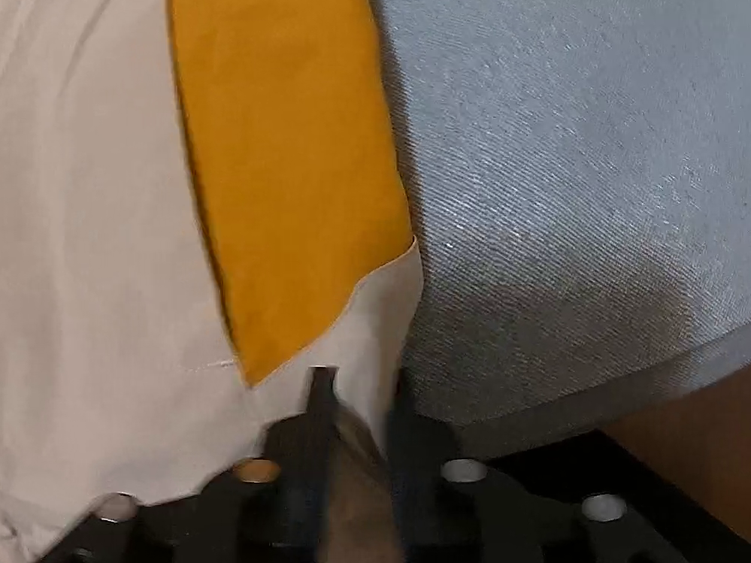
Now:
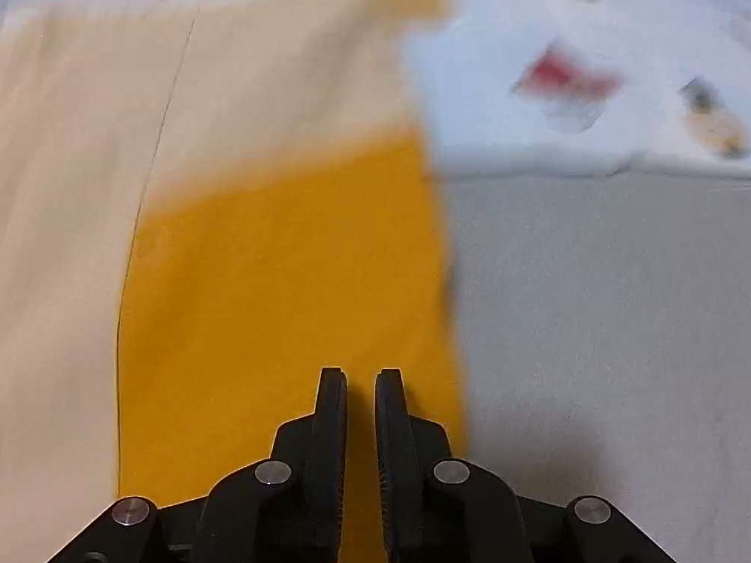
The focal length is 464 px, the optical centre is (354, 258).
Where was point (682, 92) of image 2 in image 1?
out of view
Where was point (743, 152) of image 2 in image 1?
out of view
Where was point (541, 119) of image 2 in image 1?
out of view
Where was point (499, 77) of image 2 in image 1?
out of view
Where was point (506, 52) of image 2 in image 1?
out of view
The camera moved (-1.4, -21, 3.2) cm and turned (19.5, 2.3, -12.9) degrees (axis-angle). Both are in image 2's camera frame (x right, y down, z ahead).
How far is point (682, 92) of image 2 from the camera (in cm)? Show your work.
Match in image 1: out of view, so can't triangulate
Depth ≈ 28.0 cm
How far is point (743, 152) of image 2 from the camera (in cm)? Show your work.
Match in image 1: out of view, so can't triangulate
Depth ≈ 25.4 cm
